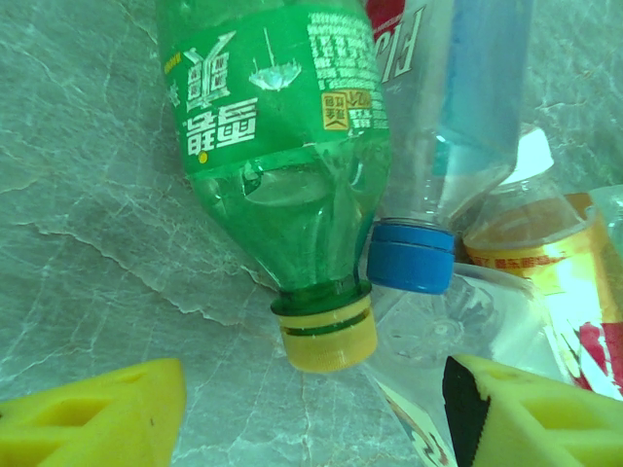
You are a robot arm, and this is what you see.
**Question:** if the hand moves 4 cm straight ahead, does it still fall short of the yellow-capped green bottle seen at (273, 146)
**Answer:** nope

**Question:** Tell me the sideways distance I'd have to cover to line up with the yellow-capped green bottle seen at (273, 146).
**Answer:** 0.9 cm left or so.

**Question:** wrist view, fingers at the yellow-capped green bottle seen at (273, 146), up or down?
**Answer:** Camera frame says up.

